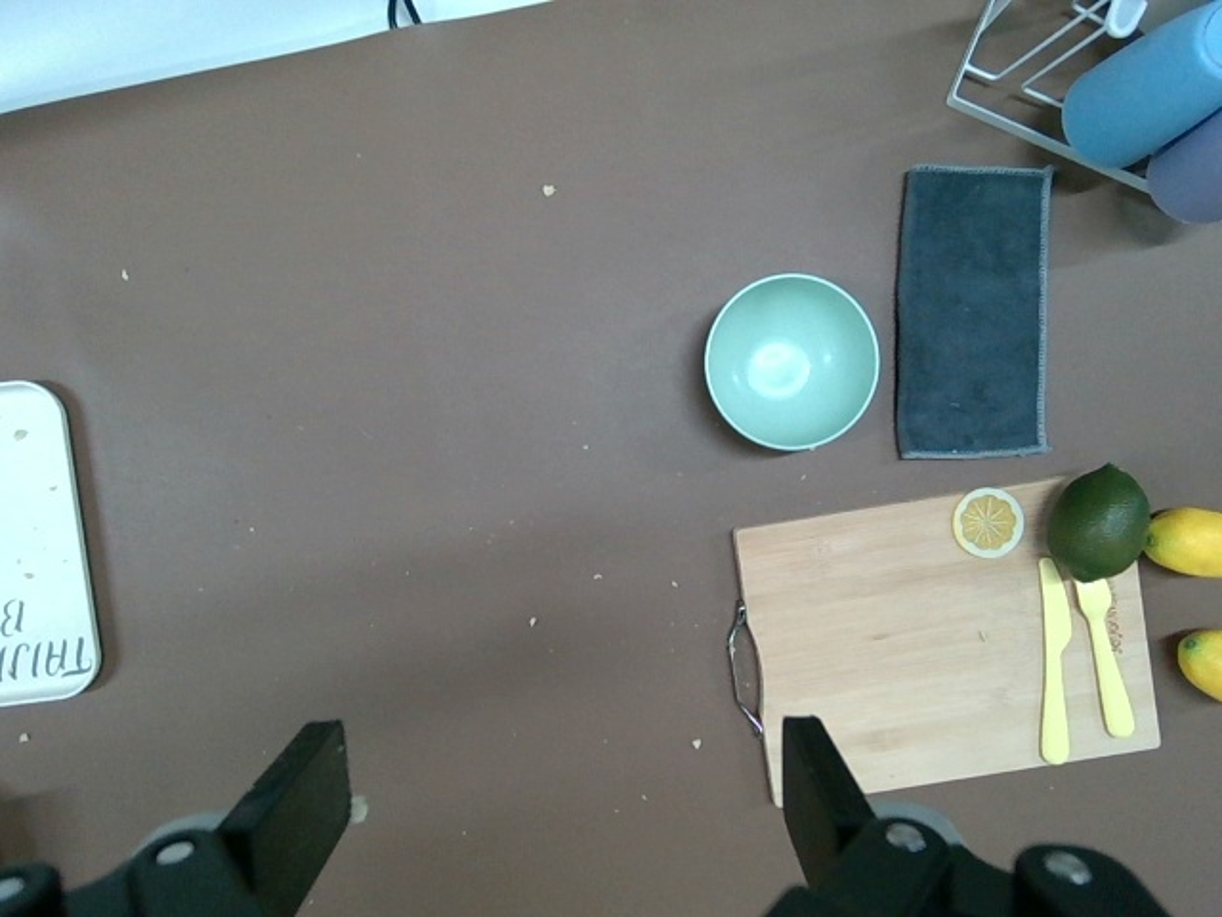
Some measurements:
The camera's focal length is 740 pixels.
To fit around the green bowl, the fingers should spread 13.3 cm.
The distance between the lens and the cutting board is 60.6 cm.
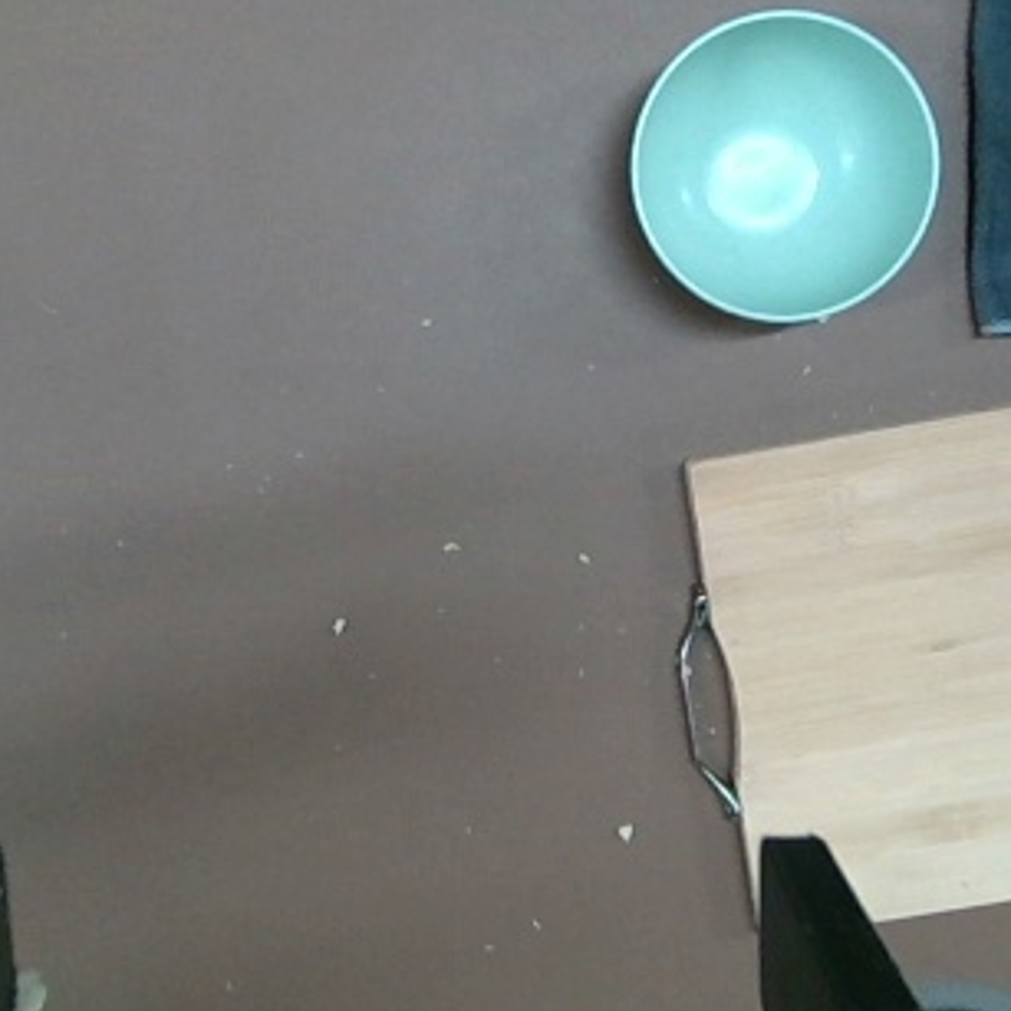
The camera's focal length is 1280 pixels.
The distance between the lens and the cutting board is 60.0 cm.
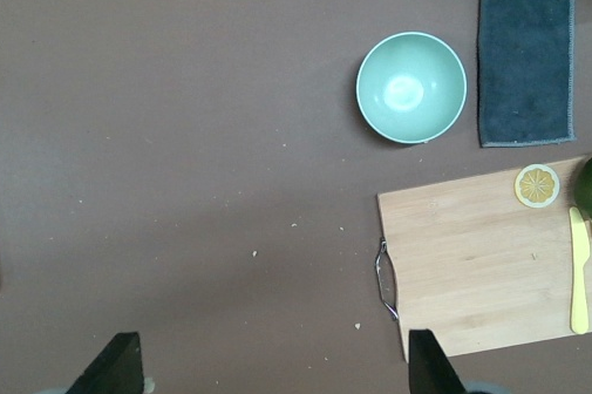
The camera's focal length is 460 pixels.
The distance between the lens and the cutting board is 59.9 cm.
